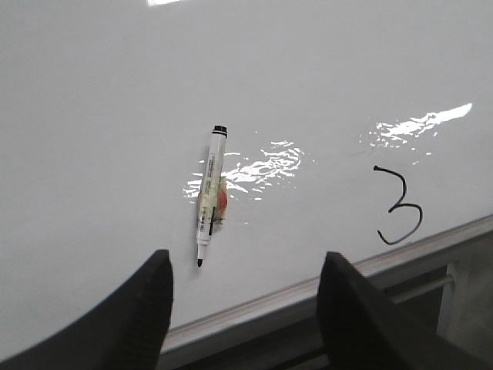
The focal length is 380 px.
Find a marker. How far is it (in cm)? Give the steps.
Position in the image: (209, 189)
Edges: (199, 266), (219, 125)
Apparent size = √((219 − 199)² + (266 − 125)²) = 142 px
Real size ≈ 13.9 cm
Depth = focal length × real size ÷ apparent size = 380 × 13.9 ÷ 142 = 37.2 cm
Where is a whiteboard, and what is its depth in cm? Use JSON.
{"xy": [326, 90], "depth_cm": 43.2}
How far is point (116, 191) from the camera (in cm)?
37.5
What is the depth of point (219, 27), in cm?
41.4
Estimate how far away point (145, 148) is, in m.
0.385
